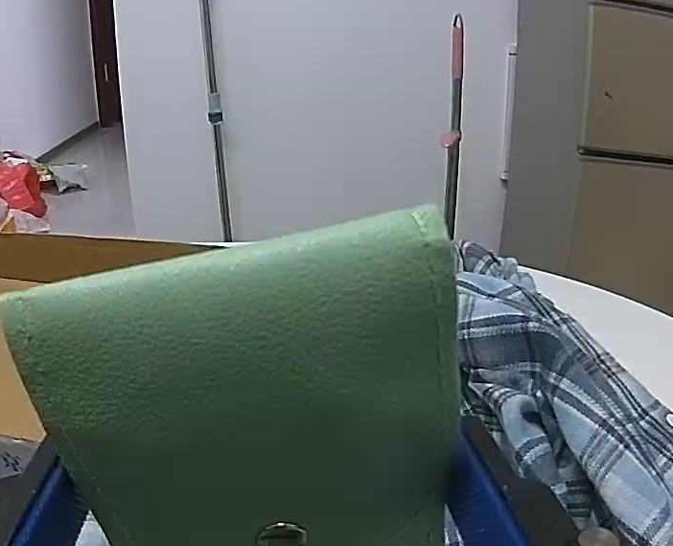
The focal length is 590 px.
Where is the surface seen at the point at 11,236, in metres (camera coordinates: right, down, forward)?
(-0.231, -0.027, 0.376)

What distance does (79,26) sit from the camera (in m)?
3.516

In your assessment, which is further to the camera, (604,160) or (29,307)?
(604,160)

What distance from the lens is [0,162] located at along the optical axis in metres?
2.257

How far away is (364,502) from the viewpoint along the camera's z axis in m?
0.102

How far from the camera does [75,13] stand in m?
3.448

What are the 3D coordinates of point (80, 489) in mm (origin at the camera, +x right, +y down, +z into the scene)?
(-44, 38, 90)

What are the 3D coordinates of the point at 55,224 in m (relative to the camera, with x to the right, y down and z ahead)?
(-1.258, -0.219, 2.432)

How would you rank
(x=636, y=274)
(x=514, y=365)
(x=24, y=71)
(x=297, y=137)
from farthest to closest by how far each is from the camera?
(x=24, y=71), (x=297, y=137), (x=636, y=274), (x=514, y=365)

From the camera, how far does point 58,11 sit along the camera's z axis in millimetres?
3223

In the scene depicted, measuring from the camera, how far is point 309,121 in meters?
1.367

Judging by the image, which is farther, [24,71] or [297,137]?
[24,71]

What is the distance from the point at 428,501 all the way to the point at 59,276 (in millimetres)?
354

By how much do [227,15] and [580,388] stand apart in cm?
125.9

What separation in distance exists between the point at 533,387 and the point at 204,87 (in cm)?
124.6

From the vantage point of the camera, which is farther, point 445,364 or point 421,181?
point 421,181

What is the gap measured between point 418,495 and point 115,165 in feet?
11.179

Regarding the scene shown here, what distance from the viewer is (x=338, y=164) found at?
141.3 centimetres

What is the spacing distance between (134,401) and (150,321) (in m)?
0.014

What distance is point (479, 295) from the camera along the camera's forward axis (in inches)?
12.12

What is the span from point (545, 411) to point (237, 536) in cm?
18.8

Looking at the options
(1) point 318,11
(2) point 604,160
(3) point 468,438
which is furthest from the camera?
(1) point 318,11

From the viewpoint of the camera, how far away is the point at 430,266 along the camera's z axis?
0.285ft
